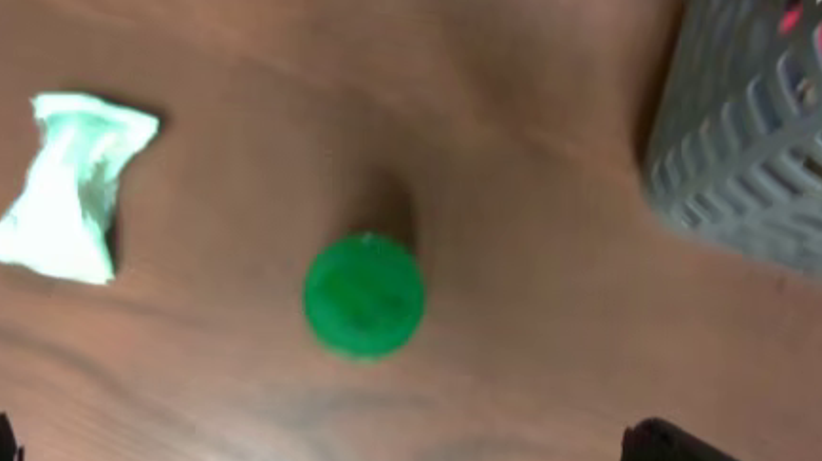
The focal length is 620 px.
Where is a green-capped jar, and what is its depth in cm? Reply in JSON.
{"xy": [365, 293], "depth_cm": 32.1}
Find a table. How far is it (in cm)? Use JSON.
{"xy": [564, 403], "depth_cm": 38.6}
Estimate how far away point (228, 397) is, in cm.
39.6
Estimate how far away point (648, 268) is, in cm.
40.1
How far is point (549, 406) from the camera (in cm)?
38.6
